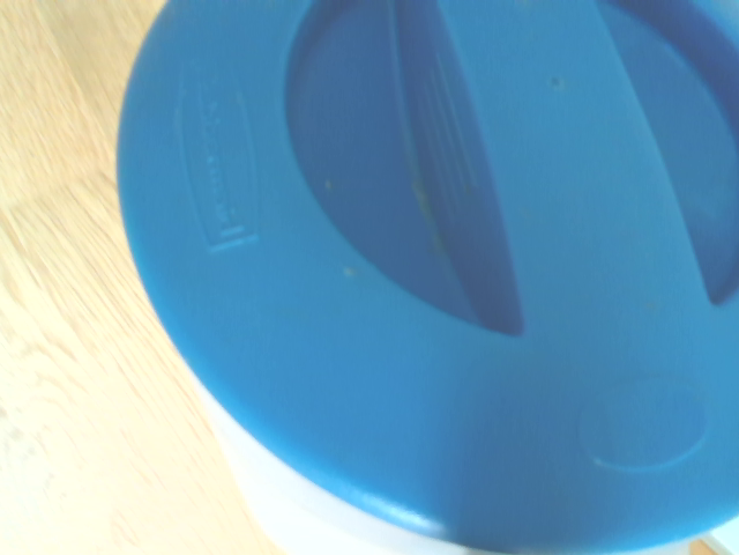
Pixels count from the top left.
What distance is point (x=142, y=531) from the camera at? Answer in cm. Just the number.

37.5

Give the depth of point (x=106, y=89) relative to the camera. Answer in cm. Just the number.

29.6

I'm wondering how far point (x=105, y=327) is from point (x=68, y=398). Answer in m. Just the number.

0.042

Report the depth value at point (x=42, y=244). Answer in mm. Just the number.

315

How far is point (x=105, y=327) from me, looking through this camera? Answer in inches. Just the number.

13.2

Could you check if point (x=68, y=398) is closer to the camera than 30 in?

yes

